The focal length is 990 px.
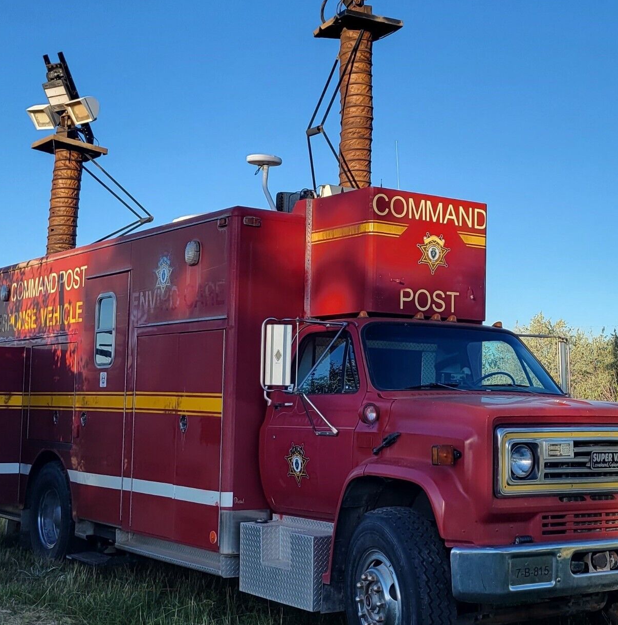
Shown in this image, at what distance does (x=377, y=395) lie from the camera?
254 inches

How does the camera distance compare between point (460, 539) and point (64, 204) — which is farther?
point (64, 204)

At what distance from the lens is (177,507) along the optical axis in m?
8.03

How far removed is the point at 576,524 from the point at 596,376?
11.8 m

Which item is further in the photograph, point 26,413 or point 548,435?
point 26,413

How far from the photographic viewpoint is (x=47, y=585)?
8610 millimetres

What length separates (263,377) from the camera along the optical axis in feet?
21.8

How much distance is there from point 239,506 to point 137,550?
1777 mm

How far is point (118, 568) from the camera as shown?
10209 mm

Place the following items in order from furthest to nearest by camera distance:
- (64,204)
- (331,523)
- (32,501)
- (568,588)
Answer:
(64,204), (32,501), (331,523), (568,588)

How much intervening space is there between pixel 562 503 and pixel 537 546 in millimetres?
335

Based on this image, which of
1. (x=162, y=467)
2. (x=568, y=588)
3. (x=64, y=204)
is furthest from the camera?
(x=64, y=204)

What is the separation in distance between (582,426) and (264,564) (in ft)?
8.29

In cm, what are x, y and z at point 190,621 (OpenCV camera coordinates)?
(-86, 223, 725)

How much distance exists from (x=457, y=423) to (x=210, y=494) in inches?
101

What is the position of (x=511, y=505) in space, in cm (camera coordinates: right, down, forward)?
(112, 107, 549)

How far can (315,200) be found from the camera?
781 centimetres

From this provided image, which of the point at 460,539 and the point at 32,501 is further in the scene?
the point at 32,501

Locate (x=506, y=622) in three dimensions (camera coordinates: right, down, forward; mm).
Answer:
(1197, 1870, 6023)

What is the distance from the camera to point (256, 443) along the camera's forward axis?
750 centimetres

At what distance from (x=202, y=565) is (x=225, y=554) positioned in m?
0.40

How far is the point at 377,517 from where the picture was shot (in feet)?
19.7

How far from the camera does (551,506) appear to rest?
5630 millimetres
